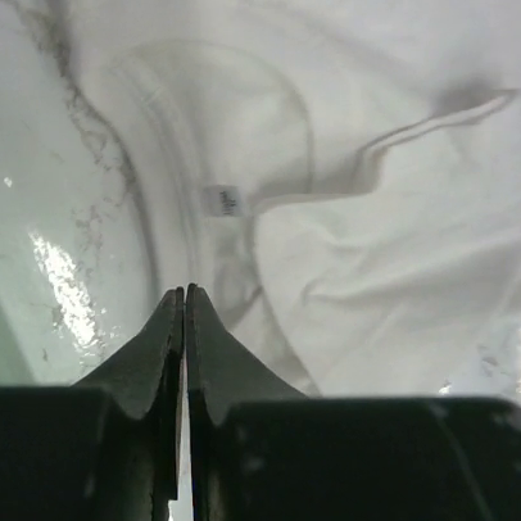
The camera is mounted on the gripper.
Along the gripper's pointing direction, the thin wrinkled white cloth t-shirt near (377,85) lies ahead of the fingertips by 121 mm.
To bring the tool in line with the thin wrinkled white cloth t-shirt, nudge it right.
